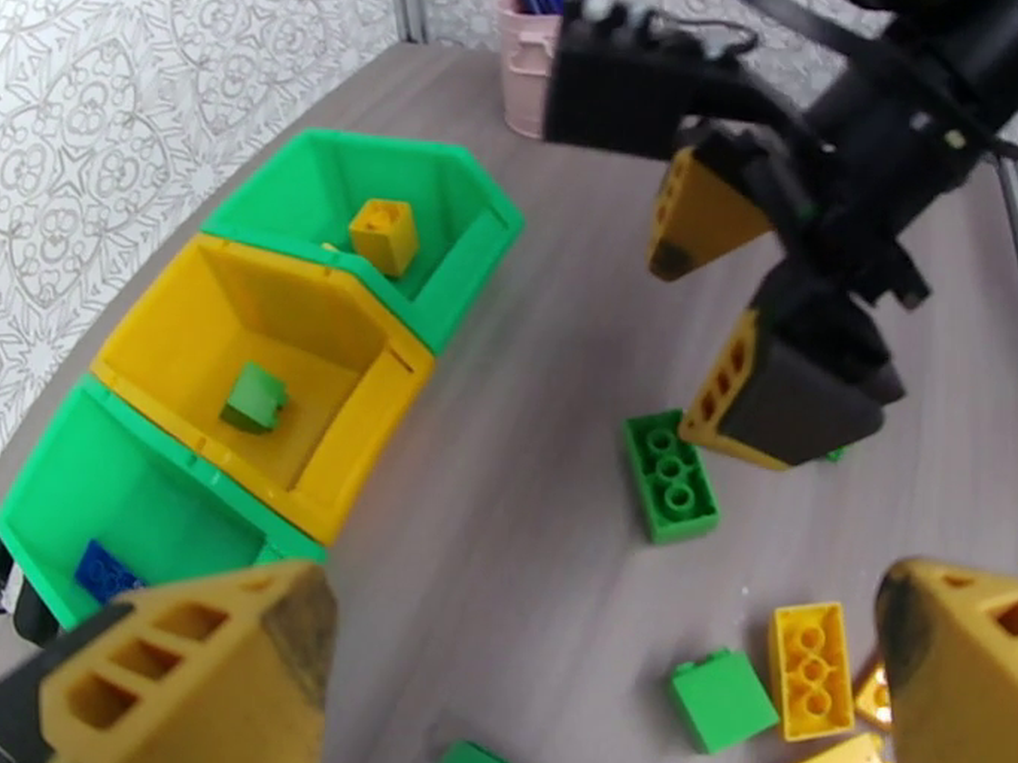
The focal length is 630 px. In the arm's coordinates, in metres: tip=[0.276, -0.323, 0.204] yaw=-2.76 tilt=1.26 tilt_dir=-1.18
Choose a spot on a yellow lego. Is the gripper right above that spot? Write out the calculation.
Yellow lego: at (810, 657)
Spot straight below the gripper: (607, 724)
Error right in the picture: about 0.090 m
Error up in the picture: about 0.021 m
Picture right, in the arm's axes = (cos(yaw), sin(yaw)) = (cos(-2.76), sin(-2.76)) = (-0.928, -0.372)
Picture up, in the arm's axes = (-sin(yaw), cos(yaw)) = (0.372, -0.928)
Move = error right * picture right + error up * picture up = 0.090 * (-0.928, -0.372) + 0.021 * (0.372, -0.928) = (-0.076, -0.053) m
Target = tip + move = (0.276, -0.323) + (-0.076, -0.053) = (0.200, -0.376) m
Distance to move = sqrt((-0.076)^2 + (-0.053)^2) = 0.093 m
Lined up (within 0.02 m)? 0.093 >= 0.02, so no
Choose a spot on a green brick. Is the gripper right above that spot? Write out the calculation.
Green brick: at (672, 485)
Spot straight below the gripper: (607, 724)
Error right in the picture: about 0.034 m
Error up in the picture: about 0.114 m
Picture right, in the arm's axes = (cos(yaw), sin(yaw)) = (cos(-2.76), sin(-2.76)) = (-0.928, -0.372)
Picture up, in the arm's axes = (-sin(yaw), cos(yaw)) = (0.372, -0.928)
Move = error right * picture right + error up * picture up = 0.034 * (-0.928, -0.372) + 0.114 * (0.372, -0.928) = (0.011, -0.118) m
Target = tip + move = (0.276, -0.323) + (0.011, -0.118) = (0.287, -0.441) m
Distance to move = sqrt(0.011^2 + (-0.118)^2) = 0.119 m
Lined up (within 0.02 m)? 0.119 >= 0.02, so no
